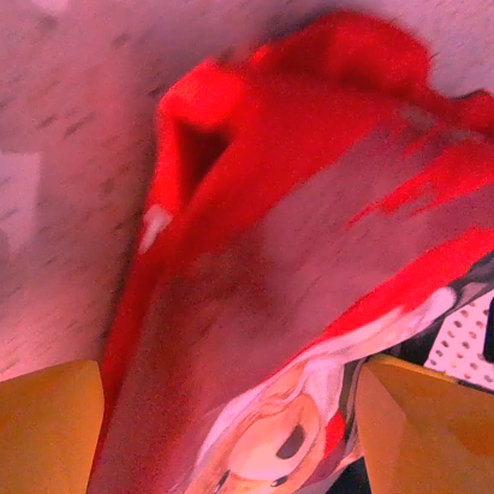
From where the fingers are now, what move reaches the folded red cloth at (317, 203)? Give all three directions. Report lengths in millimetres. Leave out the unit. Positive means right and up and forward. [18, 30, 22]
